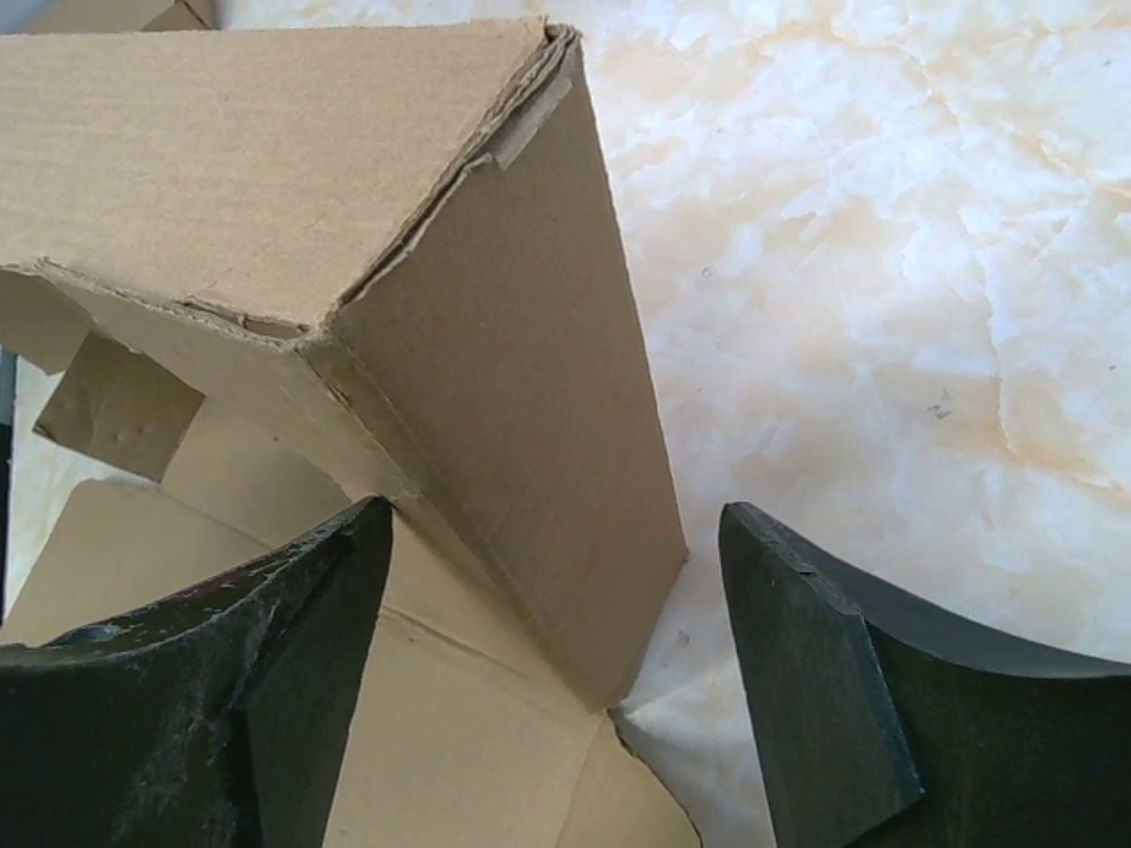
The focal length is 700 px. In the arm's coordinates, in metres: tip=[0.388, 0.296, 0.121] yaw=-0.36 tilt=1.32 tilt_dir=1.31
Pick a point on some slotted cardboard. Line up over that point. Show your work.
Slotted cardboard: at (350, 228)
Going straight down, the gripper lands at: (548, 523)
Gap right in the image ≈ 0.003 m
Gap up in the image ≈ 0.015 m
Image right, in the arm's axes = (cos(yaw), sin(yaw)) = (cos(-0.36), sin(-0.36)) = (0.936, -0.352)
Image up, in the arm's axes = (-sin(yaw), cos(yaw)) = (0.352, 0.936)
Move = gap right · image right + gap up · image up = 0.003 · (0.936, -0.352) + 0.015 · (0.352, 0.936) = (0.008, 0.013) m
Target = tip + move = (0.388, 0.296) + (0.008, 0.013) = (0.396, 0.309) m
Distance to move = √(0.008² + 0.013²) = 0.015 m
Lined up before the move (within 0.02 m)? 0.015 < 0.02, so yes
